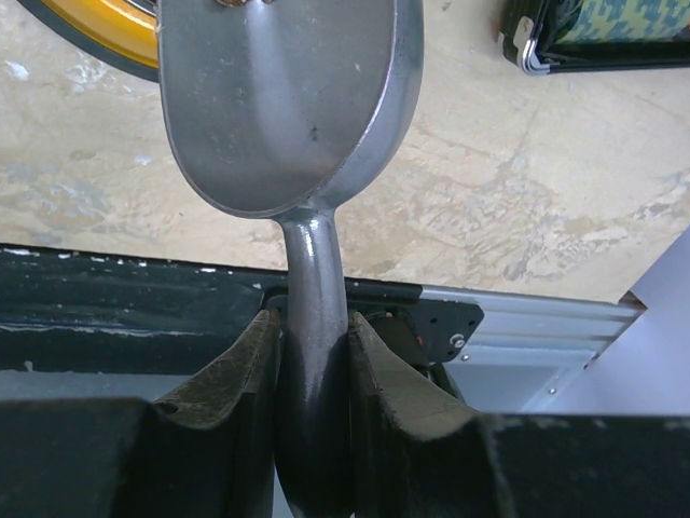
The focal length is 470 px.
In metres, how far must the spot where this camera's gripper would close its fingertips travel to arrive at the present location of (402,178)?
0.20

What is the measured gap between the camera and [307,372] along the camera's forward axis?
112 millimetres

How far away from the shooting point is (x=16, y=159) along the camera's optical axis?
24.1 cm

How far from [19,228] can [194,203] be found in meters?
0.10

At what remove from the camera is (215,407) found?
0.07 metres

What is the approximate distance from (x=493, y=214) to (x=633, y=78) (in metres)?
0.12

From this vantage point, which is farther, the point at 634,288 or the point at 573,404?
the point at 573,404

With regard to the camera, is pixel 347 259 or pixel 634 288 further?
pixel 634 288

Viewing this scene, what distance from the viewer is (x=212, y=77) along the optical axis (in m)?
0.14

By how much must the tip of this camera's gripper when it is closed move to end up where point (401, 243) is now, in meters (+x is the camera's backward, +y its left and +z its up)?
(-0.209, -0.053, 0.040)

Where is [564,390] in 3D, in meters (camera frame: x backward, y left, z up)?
(-0.563, -0.258, -0.155)

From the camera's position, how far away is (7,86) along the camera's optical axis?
0.717 ft

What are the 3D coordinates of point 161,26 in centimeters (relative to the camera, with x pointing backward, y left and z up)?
(-13.3, 5.4, 6.8)

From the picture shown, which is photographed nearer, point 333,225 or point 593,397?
point 333,225

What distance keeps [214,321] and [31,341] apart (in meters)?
0.12

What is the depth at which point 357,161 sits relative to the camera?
104 millimetres

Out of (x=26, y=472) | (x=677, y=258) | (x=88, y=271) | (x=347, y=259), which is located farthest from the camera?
(x=677, y=258)

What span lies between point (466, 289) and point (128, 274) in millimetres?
272

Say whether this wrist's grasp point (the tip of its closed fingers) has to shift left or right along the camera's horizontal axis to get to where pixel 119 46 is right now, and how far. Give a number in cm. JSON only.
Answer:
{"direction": "left", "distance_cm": 9.7}

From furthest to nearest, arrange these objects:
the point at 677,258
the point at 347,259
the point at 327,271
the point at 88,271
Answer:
the point at 677,258
the point at 347,259
the point at 88,271
the point at 327,271

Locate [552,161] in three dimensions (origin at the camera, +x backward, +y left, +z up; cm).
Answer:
(-34.4, -14.8, 7.0)

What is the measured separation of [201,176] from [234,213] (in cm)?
1.8

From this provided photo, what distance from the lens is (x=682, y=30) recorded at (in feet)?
0.82

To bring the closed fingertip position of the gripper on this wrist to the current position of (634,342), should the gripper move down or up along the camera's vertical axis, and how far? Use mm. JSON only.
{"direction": "down", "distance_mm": 60}

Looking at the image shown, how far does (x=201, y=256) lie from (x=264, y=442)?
0.23 metres

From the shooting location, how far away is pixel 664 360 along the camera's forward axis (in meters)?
0.48

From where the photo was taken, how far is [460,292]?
0.41 meters
